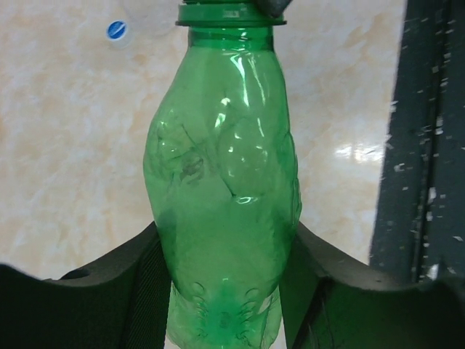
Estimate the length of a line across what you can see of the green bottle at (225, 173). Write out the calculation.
True size: about 5.1 cm
Edge pixels: (145, 181), (297, 167)
Size in the image = sqrt((297 - 145)^2 + (181 - 167)^2) = 153 px
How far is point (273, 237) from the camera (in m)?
0.102
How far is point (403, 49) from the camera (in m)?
0.308
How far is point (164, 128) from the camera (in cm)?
9.5
